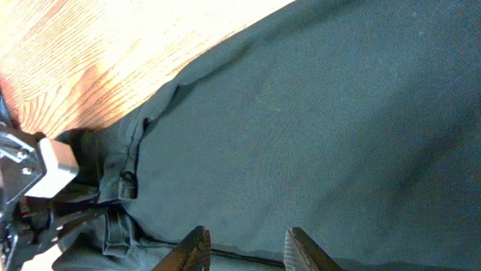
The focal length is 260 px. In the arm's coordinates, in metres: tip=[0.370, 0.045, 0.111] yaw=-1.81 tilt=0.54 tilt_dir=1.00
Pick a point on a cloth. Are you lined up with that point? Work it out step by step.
Cloth: pixel (330, 121)
Spot straight below the gripper: (326, 156)
Offset right in the picture: about 0.000 m
Offset up in the picture: about 0.027 m
Picture right, in the arm's axes = (cos(yaw), sin(yaw)) = (cos(-1.81), sin(-1.81)) = (-0.237, -0.972)
Picture up, in the arm's axes = (-sin(yaw), cos(yaw)) = (0.972, -0.237)
Move = offset right * picture right + offset up * picture up = 0.000 * (-0.237, -0.972) + 0.027 * (0.972, -0.237) = (0.026, -0.006) m
New position = tip + move = (0.370, 0.045) + (0.026, -0.006) = (0.396, 0.039) m
Distance to move = sqrt(0.026^2 + (-0.006)^2) = 0.027 m
Lined up (within 0.02 m)? 0.027 >= 0.02, so no
